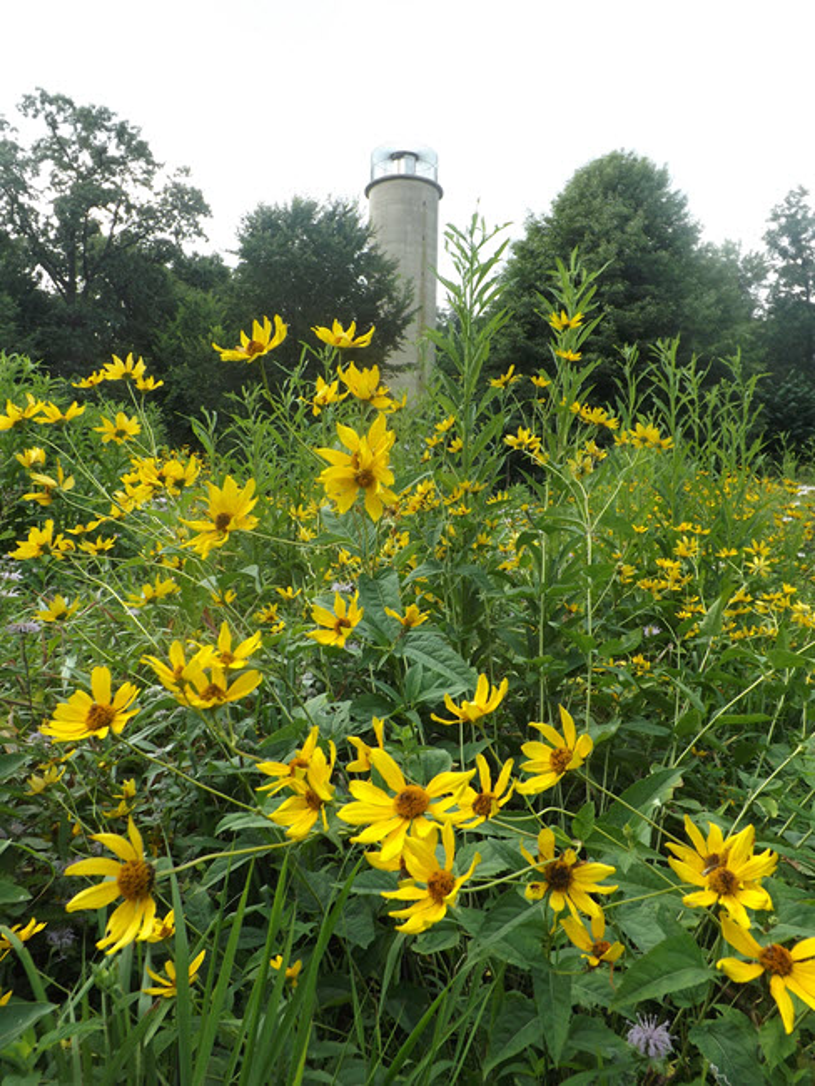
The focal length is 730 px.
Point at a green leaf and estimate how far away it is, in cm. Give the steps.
Position in the image: (663, 971)
Endpoints: (612, 1004), (700, 953)
Span in pixels = sqrt((700 - 612)^2 + (1004 - 953)^2) = 102 px
Physical span: about 5.1 cm
Distance from the camera = focal length * physical span / span in pixels = 730 * 5.1 / 102 = 36.5 cm
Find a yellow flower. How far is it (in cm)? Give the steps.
Position in the image: (399, 804)
Endpoints: (343, 821), (473, 776)
Span in pixels = sqrt((473 - 343)^2 + (821 - 776)^2) = 138 px
Physical span: about 7.0 cm
Distance from the camera = focal length * physical span / span in pixels = 730 * 7.0 / 138 = 37.0 cm
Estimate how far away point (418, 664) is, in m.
0.442
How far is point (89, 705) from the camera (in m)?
0.404
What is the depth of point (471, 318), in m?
0.519
